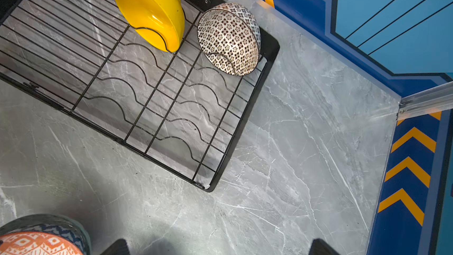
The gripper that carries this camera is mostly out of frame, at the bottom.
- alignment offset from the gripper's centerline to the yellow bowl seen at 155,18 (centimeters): left by 11.2 / up by 13.4
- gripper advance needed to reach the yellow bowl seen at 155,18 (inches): 12.3
